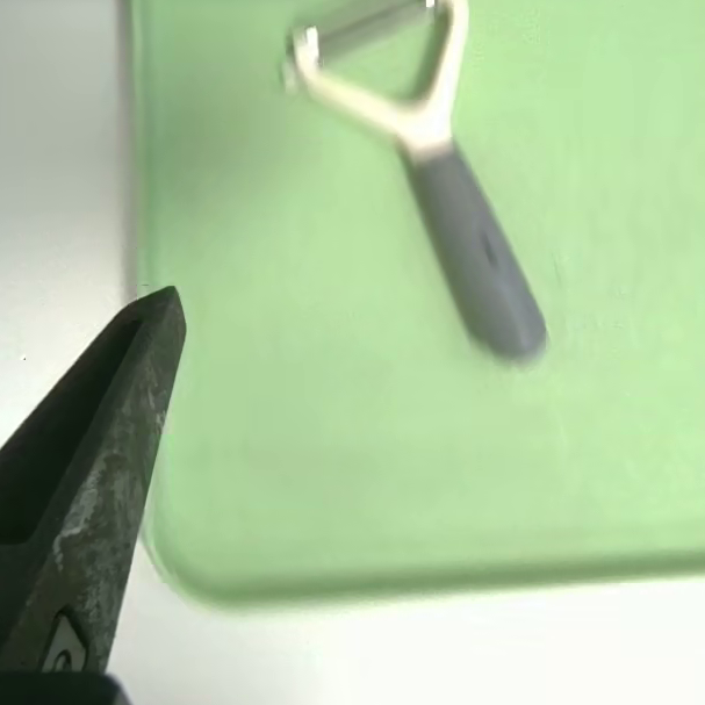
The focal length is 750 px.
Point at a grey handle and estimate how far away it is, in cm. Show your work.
Pixel: (482, 270)
Opposite edges: (429, 156), (521, 359)
Apparent size = sqrt((521 - 429)^2 + (359 - 156)^2) = 223 px
Real size ≈ 8.3 cm
Distance from the camera = focal length * real size / apparent size = 750 * 8.3 / 223 = 27.9 cm
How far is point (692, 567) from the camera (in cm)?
32.4
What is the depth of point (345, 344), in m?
0.289
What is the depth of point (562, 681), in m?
0.319
